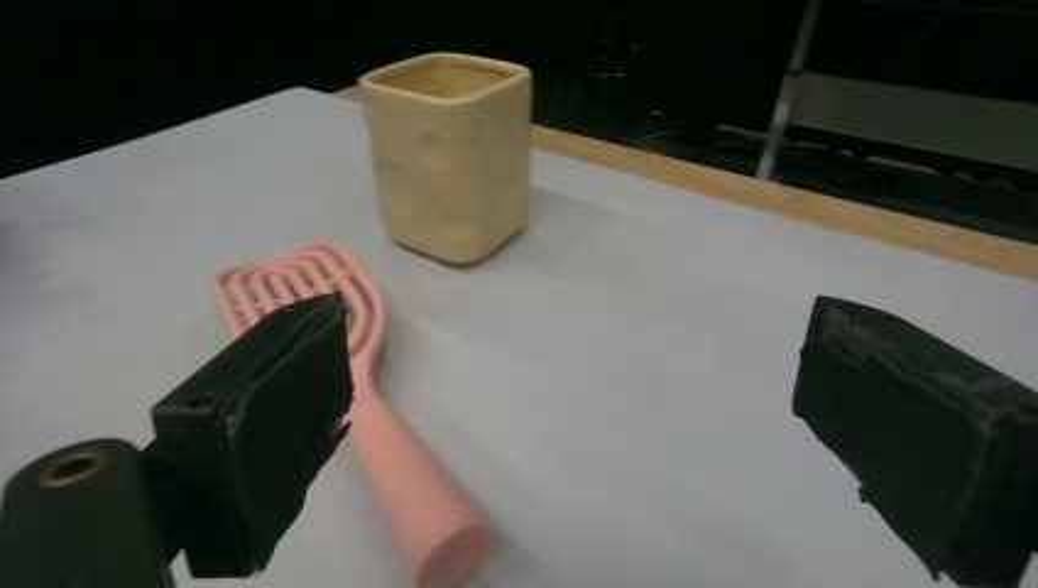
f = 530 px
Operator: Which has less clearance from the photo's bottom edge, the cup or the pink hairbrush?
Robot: The pink hairbrush
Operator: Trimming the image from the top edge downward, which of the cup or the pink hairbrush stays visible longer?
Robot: The pink hairbrush
